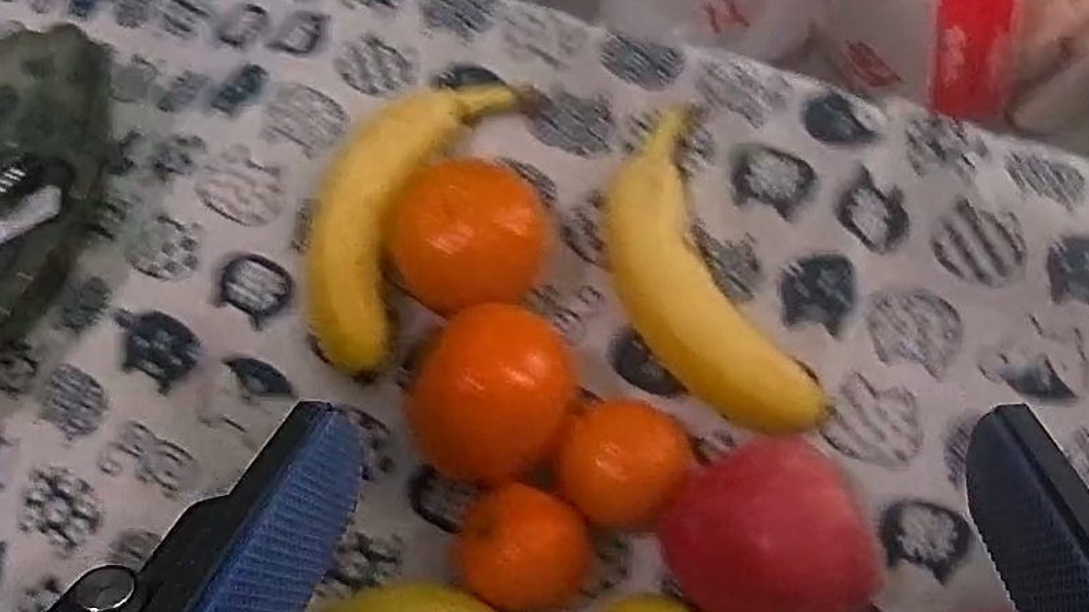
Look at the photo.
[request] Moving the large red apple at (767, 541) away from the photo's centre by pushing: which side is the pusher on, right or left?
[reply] left
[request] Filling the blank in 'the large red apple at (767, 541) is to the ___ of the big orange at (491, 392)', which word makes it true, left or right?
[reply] right
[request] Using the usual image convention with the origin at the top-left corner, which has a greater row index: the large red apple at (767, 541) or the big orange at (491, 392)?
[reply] the large red apple
